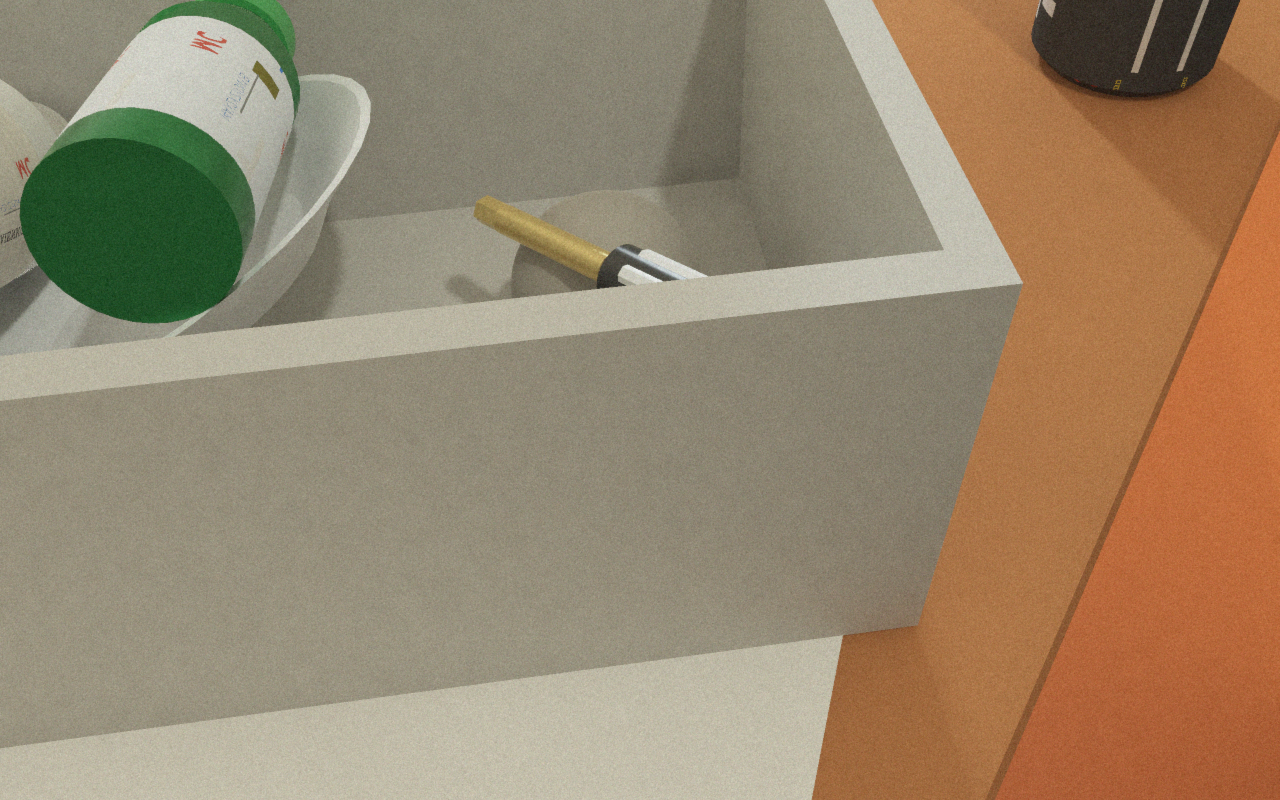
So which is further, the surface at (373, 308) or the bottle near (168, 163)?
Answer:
The surface at (373, 308)
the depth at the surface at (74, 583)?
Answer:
22.7 centimeters
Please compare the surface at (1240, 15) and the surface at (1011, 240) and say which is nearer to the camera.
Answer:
The surface at (1011, 240)
